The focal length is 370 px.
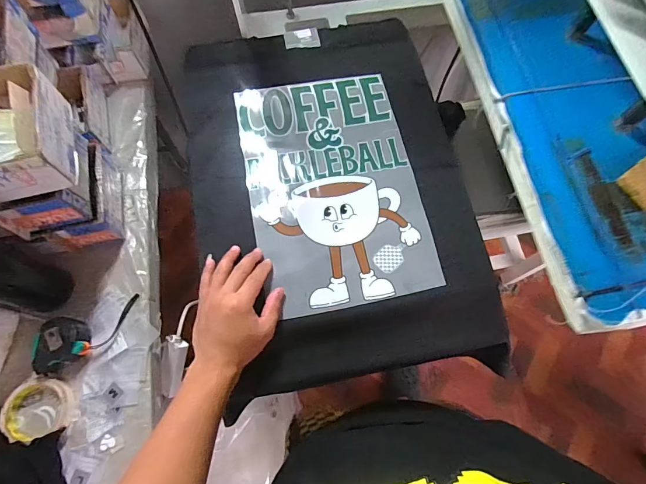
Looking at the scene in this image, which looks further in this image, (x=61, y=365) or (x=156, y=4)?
(x=156, y=4)

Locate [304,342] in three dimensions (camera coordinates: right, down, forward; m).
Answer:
(-0.024, 0.134, 0.495)

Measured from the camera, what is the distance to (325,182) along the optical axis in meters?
0.563

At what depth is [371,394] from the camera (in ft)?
3.961

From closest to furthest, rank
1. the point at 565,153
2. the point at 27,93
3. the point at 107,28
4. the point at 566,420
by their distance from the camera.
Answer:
the point at 565,153 → the point at 27,93 → the point at 107,28 → the point at 566,420

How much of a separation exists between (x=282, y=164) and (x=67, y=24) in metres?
0.508

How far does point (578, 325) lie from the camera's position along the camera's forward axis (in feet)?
1.315

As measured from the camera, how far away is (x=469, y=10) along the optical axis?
52.7 centimetres

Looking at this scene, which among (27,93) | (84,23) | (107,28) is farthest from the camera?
(107,28)

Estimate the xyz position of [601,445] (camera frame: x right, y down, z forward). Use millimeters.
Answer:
(959, 702, 1241)

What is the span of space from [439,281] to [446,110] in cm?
36.6

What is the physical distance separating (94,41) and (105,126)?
155 millimetres

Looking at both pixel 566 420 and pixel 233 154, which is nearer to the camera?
pixel 233 154

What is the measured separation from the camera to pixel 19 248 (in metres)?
0.581

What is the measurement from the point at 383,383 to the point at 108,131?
3.396 feet

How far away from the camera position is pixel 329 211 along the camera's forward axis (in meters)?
0.544

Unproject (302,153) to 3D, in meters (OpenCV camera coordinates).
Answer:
(-0.031, -0.137, 0.581)

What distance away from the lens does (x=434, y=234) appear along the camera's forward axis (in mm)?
529

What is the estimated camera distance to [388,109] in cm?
60.4

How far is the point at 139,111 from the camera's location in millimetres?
777

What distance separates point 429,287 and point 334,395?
31.36 inches

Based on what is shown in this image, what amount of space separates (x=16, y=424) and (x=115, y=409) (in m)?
0.142

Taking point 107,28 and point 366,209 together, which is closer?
point 366,209
